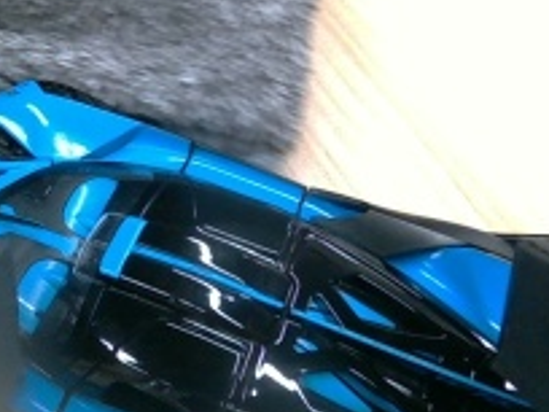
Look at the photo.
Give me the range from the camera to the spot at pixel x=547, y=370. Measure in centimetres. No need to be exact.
Roughly 8 cm
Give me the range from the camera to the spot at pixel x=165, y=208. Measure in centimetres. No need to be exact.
Roughly 11 cm
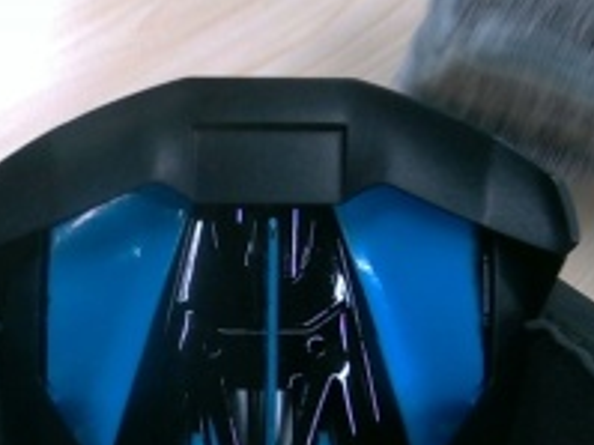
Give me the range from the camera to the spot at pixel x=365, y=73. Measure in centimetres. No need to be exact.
Roughly 31 cm
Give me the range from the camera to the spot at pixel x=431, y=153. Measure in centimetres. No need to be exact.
Roughly 7 cm
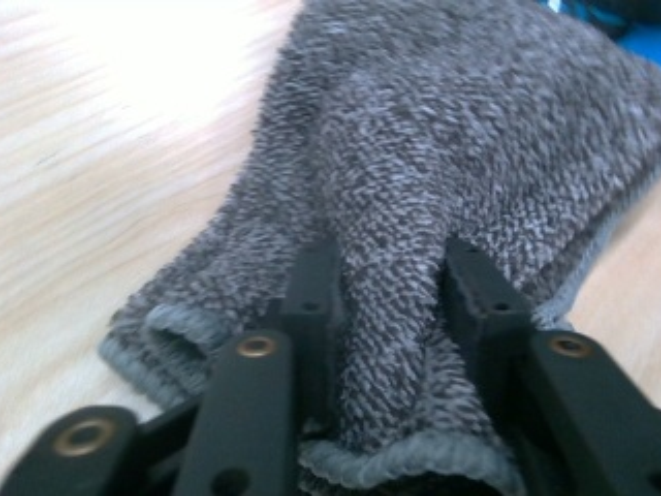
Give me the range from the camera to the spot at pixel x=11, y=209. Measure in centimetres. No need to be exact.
Roughly 13 cm
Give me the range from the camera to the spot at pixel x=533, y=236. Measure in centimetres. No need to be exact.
Roughly 9 cm
